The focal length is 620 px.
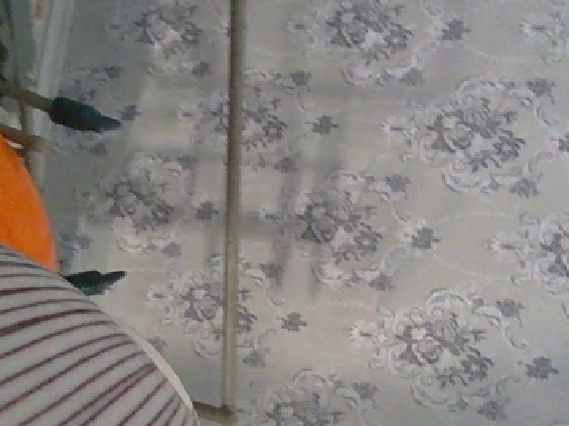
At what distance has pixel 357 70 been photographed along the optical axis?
36.9 cm

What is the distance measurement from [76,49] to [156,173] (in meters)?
0.11

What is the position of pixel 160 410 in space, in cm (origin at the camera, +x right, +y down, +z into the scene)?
(-1.4, 2.3, 6.9)

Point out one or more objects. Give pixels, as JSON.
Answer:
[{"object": "rack wires", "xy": [235, 108]}]

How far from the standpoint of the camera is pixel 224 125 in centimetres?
39.0

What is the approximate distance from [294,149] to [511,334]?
0.15m

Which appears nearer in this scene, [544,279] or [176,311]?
[544,279]

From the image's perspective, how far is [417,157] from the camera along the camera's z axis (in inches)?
13.89

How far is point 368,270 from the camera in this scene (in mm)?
351

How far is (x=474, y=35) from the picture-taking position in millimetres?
354

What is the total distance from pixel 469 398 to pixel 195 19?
278 mm

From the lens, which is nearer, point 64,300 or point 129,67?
point 64,300

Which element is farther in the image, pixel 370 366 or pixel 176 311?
pixel 176 311

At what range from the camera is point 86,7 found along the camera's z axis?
0.42 m

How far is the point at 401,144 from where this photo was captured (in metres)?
0.36

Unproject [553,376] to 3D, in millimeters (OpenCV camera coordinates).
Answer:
(133, 82, 319)

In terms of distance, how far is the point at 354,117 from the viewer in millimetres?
365

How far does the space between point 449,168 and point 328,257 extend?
0.264ft
